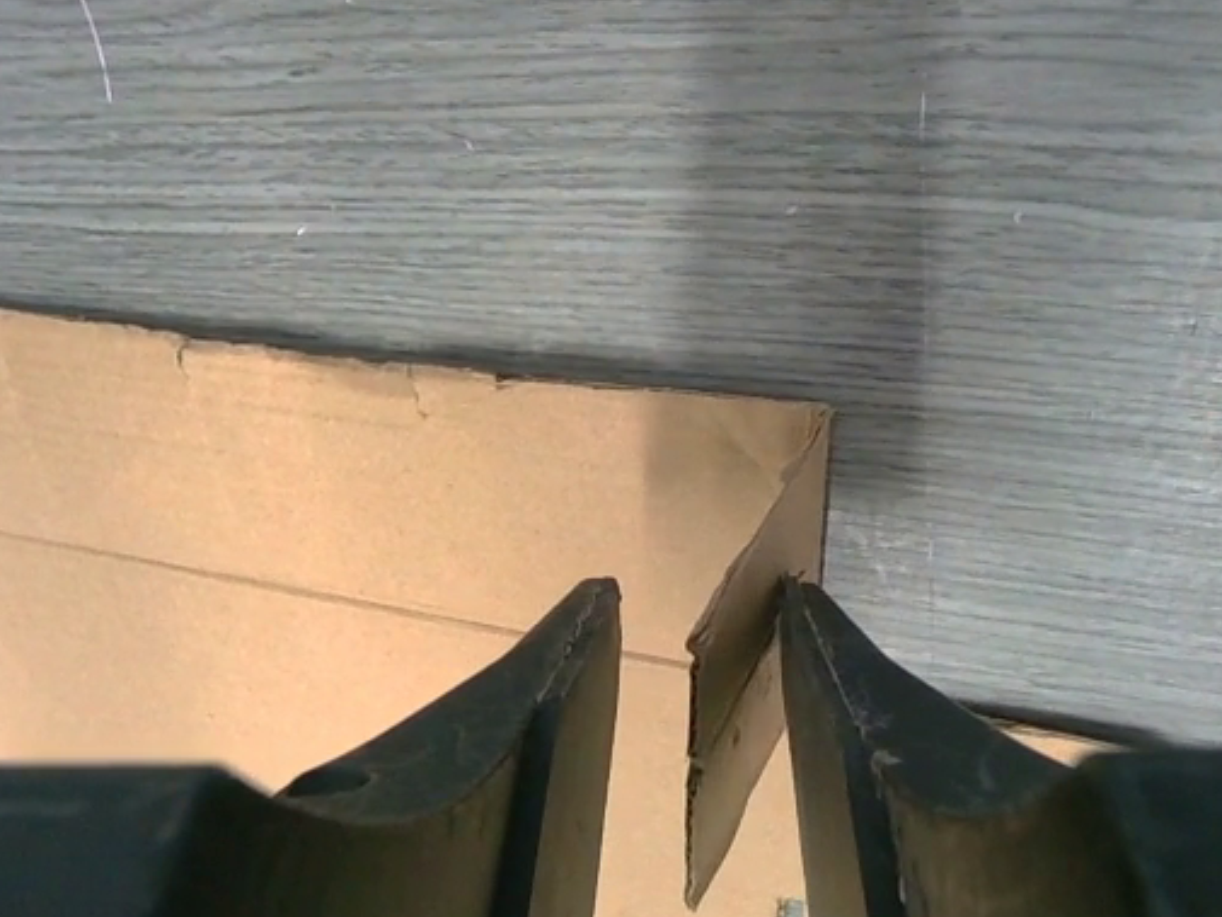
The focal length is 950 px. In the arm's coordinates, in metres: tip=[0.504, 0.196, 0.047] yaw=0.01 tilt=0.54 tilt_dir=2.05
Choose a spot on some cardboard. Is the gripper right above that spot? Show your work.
Cardboard: pixel (226, 552)
Going straight down, the gripper lands at: (734, 521)
Gap right in the picture: about -0.117 m
Gap up in the picture: about -0.023 m
Picture right, in the arm's axes = (cos(yaw), sin(yaw)) = (cos(0.01), sin(0.01)) = (1.000, 0.010)
Picture up, in the arm's axes = (-sin(yaw), cos(yaw)) = (-0.010, 1.000)
Move = gap right * picture right + gap up * picture up = -0.117 * (1.000, 0.010) + (-0.023) * (-0.010, 1.000) = (-0.117, -0.024) m
New position = tip + move = (0.504, 0.196) + (-0.117, -0.024) = (0.387, 0.172) m
Distance to move = sqrt((-0.117)^2 + (-0.024)^2) = 0.119 m
Lined up (within 0.02 m)? 0.119 >= 0.02, so no
